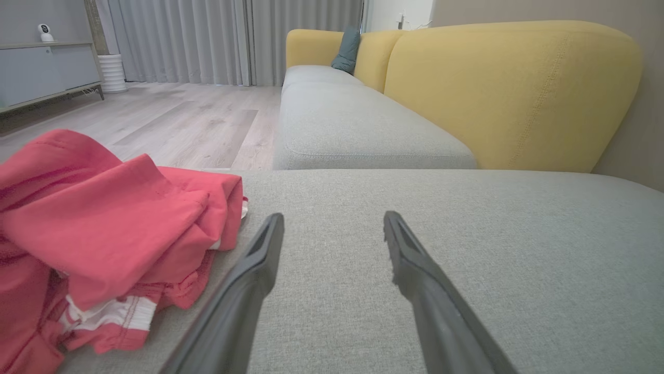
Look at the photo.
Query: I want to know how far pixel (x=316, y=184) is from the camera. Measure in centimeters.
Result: 40.7 cm
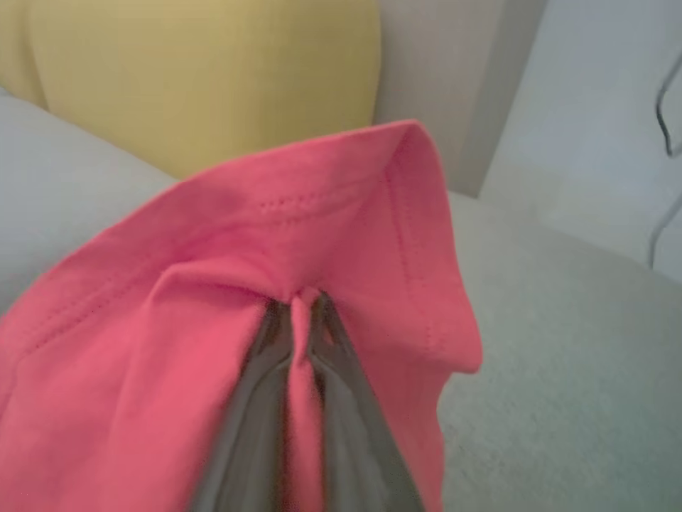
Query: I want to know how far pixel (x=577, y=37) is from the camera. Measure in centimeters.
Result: 55.1 cm
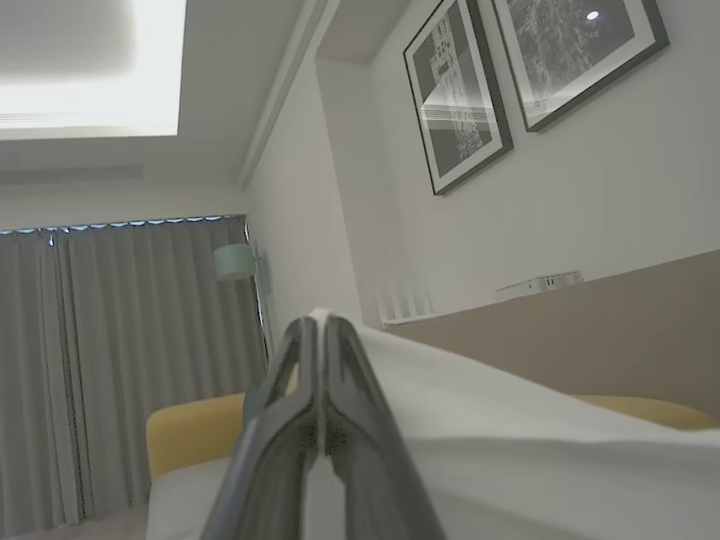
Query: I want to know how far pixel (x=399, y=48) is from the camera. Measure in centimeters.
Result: 211.3 cm
